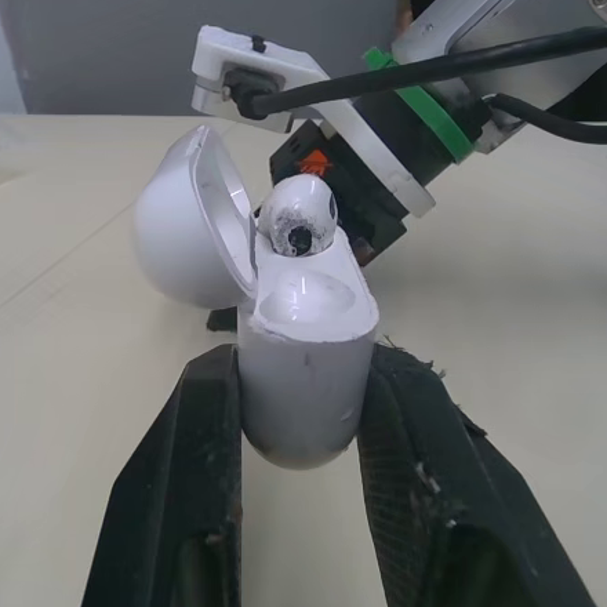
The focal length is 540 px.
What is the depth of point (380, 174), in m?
0.20
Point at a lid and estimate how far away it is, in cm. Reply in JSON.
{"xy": [195, 224], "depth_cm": 8.0}
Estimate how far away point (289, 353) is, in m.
0.07
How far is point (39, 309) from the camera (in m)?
0.32
